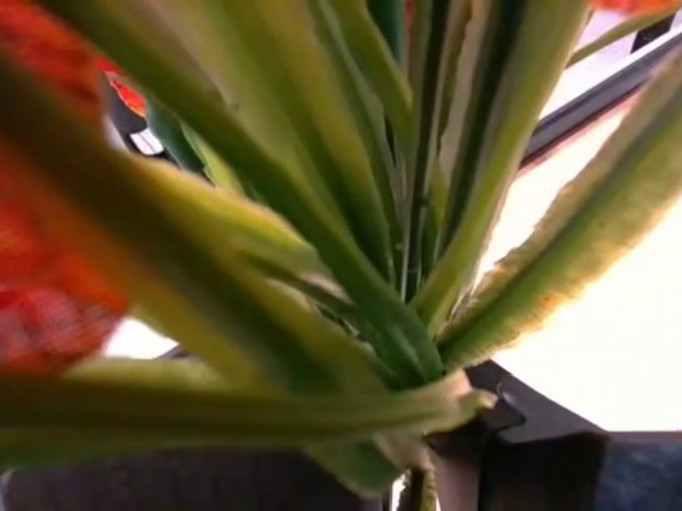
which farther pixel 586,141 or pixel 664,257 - pixel 586,141
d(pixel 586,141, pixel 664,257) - 134 mm
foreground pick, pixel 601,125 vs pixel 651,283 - pixel 651,283
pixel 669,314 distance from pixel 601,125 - 199 mm
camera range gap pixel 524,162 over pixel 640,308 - 100 mm
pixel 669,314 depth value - 278 mm
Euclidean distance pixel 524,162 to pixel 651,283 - 142 mm
